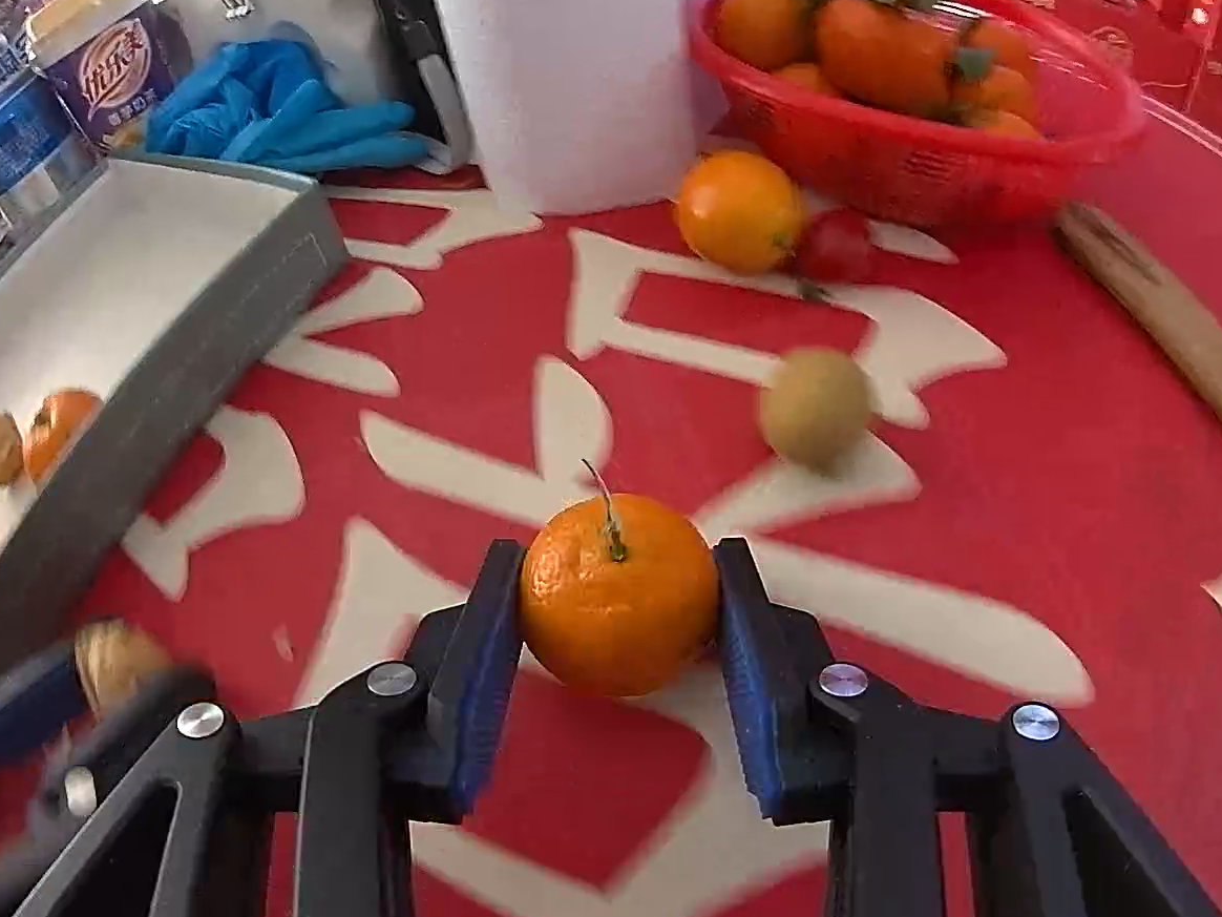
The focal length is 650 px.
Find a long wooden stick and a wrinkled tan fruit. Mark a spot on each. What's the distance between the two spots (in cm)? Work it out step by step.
Long wooden stick: at (1075, 229), depth ≈ 17.0 cm
Wrinkled tan fruit: at (819, 404), depth ≈ 12.7 cm
Offset across the image ≈ 12.3 cm
Depth offset = 17.0 - 12.7 = 4.3 cm
Straight-line distance = √(offset across the image² + depth offset²) = √(12.3² + 4.3²) = 13.0 cm
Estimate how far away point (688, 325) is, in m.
0.173
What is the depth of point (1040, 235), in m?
0.181
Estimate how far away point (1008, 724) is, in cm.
6.5
